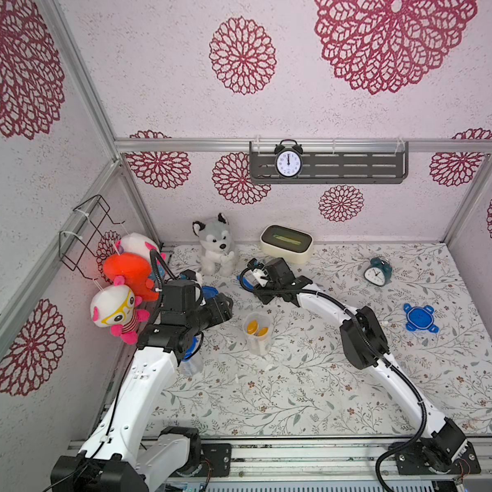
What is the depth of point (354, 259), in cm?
119.6
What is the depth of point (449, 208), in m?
1.16
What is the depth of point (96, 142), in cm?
89.4
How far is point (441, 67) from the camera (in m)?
0.80
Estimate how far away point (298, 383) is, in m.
0.89
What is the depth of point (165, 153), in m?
0.98
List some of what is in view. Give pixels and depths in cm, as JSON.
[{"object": "orange red plush toy", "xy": [121, 268], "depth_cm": 89.8}, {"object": "white plush with glasses", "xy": [115, 305], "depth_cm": 82.1}, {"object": "green teal alarm clock", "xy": [379, 272], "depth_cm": 106.8}, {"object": "grey husky plush toy", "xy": [219, 255], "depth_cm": 105.8}]
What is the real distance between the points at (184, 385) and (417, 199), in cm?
101.6
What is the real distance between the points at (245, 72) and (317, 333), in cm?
77.8
